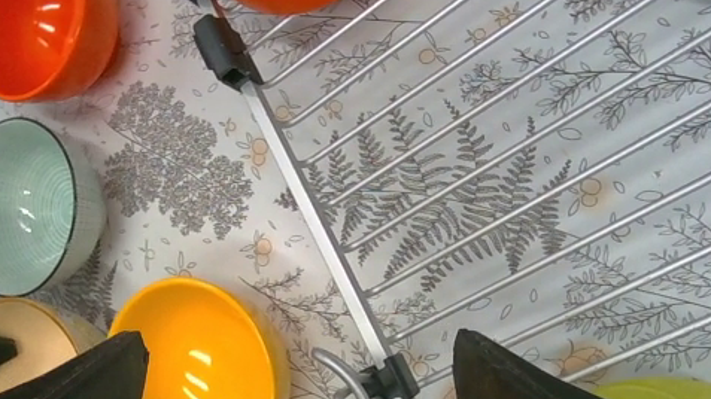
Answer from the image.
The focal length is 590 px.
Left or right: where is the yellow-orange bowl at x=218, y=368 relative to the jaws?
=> left
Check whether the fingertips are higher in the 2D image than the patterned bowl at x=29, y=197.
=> no
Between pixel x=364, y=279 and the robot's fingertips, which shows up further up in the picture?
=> pixel x=364, y=279
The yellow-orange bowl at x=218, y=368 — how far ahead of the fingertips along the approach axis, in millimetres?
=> 95 mm
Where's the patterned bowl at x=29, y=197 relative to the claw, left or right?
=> left
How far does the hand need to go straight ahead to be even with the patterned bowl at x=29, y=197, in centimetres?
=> 21.4 cm
